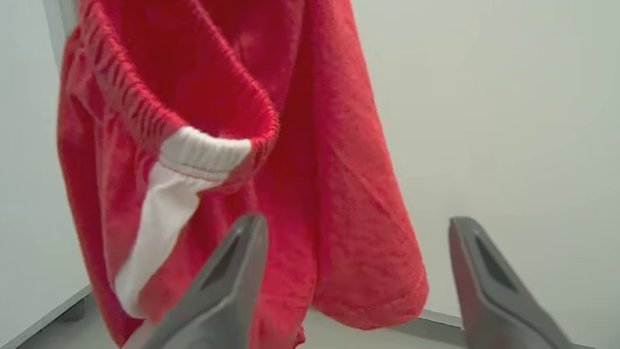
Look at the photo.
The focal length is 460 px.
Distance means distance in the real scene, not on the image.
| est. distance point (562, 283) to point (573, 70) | 13 in |
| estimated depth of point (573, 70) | 23 in |
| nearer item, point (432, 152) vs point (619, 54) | point (619, 54) |
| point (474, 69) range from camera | 25 in |
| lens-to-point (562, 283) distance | 27 in |
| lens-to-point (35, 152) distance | 29 in |
